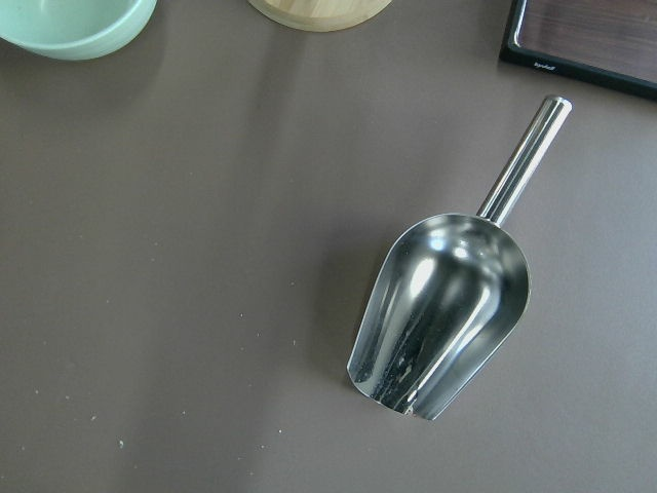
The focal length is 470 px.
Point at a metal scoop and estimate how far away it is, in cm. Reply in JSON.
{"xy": [450, 297], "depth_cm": 32.7}
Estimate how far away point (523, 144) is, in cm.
31.1
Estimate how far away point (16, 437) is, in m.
0.335
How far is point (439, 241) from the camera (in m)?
0.323
